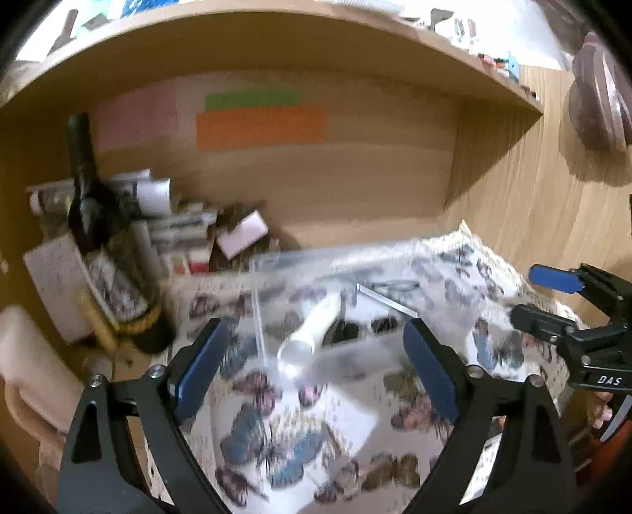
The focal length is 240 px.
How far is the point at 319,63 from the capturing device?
266mm

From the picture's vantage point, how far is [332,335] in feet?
0.903

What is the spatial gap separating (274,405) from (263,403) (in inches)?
0.45

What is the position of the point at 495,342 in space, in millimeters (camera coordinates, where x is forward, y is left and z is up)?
(264, -260, -126)

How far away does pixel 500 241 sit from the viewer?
383 millimetres

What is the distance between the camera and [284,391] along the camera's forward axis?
8.69 inches

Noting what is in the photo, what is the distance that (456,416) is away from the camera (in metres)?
0.053

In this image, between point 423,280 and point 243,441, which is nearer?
point 243,441

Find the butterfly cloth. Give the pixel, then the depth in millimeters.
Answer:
(273, 439), 176 millimeters

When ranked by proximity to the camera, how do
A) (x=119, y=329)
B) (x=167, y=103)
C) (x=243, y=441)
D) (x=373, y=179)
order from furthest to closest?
1. (x=373, y=179)
2. (x=167, y=103)
3. (x=119, y=329)
4. (x=243, y=441)

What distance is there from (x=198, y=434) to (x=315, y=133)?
435mm

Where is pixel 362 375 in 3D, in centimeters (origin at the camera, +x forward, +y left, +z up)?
(24.1, -5.1, -13.2)

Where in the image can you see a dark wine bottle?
(103,245)

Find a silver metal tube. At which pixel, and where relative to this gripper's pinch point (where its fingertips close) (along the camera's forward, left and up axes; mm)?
(389, 302), offset (208, -107, -34)

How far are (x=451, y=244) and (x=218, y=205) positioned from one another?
1.545 feet

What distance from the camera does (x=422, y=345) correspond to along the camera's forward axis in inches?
3.50

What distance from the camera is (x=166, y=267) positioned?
0.894ft

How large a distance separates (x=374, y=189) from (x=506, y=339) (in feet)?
1.175

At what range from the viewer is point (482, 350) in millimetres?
257

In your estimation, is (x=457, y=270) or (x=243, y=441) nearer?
(x=243, y=441)

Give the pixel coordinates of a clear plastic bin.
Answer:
(273,262)
